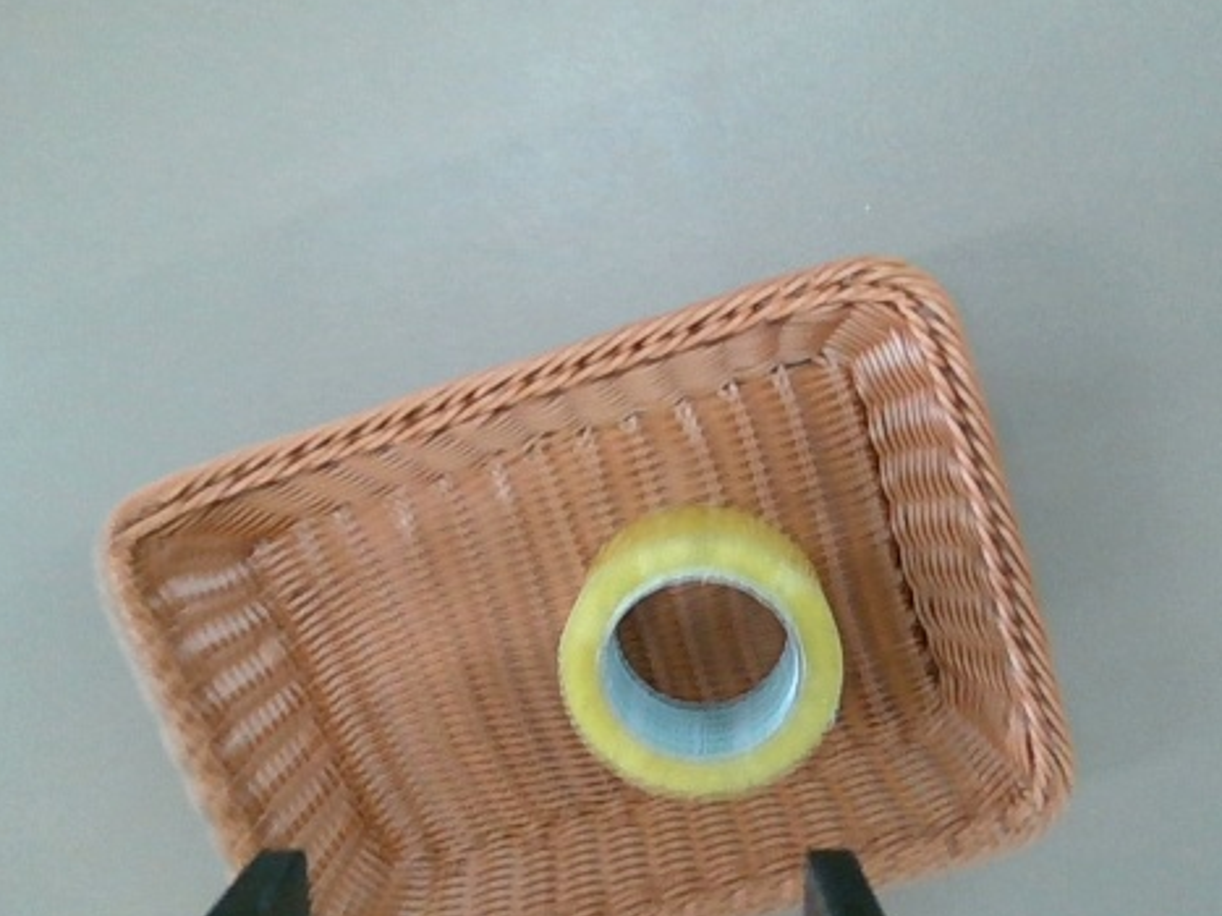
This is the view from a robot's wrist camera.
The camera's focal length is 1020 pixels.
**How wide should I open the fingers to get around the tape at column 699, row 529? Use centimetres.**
11.2 cm

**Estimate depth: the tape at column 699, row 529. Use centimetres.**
40.6 cm

